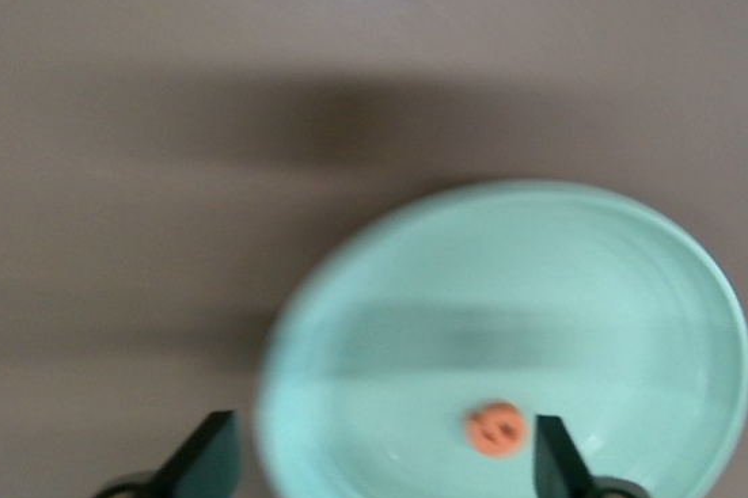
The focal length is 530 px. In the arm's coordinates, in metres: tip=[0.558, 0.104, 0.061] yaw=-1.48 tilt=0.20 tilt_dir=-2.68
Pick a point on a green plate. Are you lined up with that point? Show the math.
Green plate: at (559, 299)
Where the gripper would land: (387, 340)
Offset right in the picture ≈ 0.072 m
Offset up in the picture ≈ 0.016 m
Picture right, in the arm's axes = (cos(yaw), sin(yaw)) = (cos(-1.48), sin(-1.48)) = (0.091, -0.996)
Picture up, in the arm's axes = (-sin(yaw), cos(yaw)) = (0.996, 0.091)
Move = offset right × picture right + offset up × picture up = 0.072 × (0.091, -0.996) + 0.016 × (0.996, 0.091) = (0.022, -0.070) m
Target = tip + move = (0.558, 0.104) + (0.022, -0.070) = (0.580, 0.034) m
Distance to move = √(0.022² + (-0.070)²) = 0.073 m
Lined up (within 0.02 m)? 0.073 ≥ 0.02, so no
